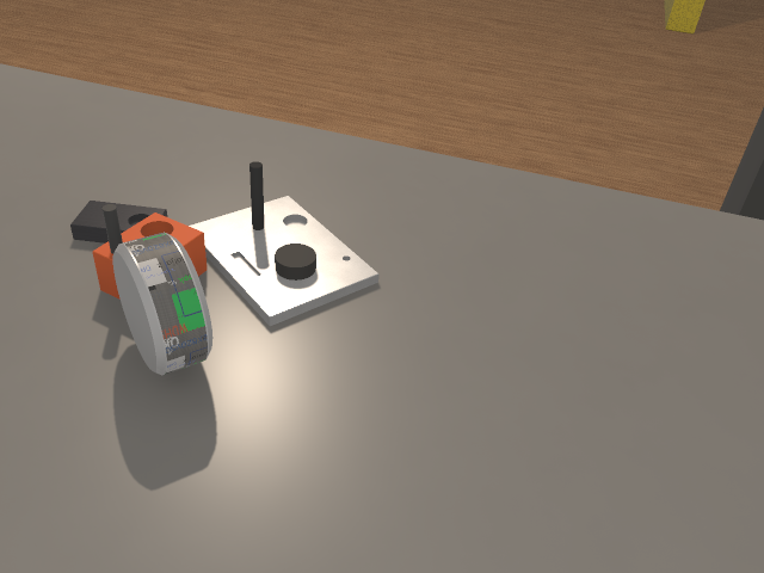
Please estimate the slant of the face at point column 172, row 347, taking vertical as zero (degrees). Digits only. 1
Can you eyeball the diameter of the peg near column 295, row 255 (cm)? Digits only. 3
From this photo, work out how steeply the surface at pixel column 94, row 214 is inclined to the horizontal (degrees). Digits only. 0
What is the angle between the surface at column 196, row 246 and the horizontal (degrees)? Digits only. 89
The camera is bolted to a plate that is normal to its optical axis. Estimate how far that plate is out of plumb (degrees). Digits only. 38
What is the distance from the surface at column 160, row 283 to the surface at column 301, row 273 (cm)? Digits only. 14
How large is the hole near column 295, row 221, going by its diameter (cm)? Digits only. 2
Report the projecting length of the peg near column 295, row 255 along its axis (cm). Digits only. 1
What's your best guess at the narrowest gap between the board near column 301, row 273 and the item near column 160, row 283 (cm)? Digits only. 5
